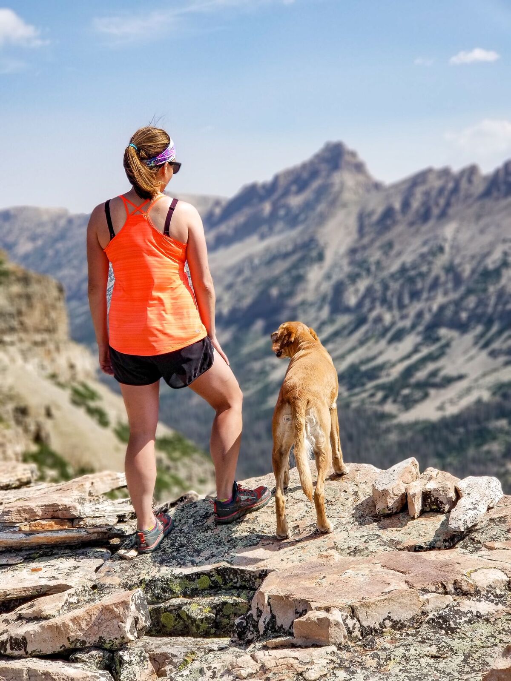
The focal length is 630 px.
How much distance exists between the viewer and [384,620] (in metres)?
6.27

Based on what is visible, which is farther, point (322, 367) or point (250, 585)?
point (322, 367)

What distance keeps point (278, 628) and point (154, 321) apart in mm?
3611

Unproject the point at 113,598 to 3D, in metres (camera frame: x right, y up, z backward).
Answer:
(-1.58, -2.87, -7.02)

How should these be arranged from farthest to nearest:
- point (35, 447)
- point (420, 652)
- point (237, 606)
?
point (35, 447), point (237, 606), point (420, 652)

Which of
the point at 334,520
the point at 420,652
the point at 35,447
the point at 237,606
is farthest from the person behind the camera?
the point at 35,447

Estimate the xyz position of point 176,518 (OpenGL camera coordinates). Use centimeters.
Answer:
(-119, -266, -945)

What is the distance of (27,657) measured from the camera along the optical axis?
668 centimetres

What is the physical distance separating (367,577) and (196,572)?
83.0 inches

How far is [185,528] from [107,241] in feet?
13.8

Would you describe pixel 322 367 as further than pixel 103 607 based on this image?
Yes

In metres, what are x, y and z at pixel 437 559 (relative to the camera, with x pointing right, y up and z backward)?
(2.05, -2.47, -7.14)

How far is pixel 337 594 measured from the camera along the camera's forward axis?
6.47m

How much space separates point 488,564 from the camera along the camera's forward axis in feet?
22.6

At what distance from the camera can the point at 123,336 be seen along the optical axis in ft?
24.7

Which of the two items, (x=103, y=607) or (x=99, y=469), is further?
(x=99, y=469)

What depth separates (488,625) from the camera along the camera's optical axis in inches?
245

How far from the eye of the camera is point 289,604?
6.52m

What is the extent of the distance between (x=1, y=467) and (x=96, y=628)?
8413 mm

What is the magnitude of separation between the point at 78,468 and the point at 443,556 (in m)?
62.3

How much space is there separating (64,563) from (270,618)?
3188mm

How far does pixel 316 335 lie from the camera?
397 inches

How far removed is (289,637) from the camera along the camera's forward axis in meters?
6.26
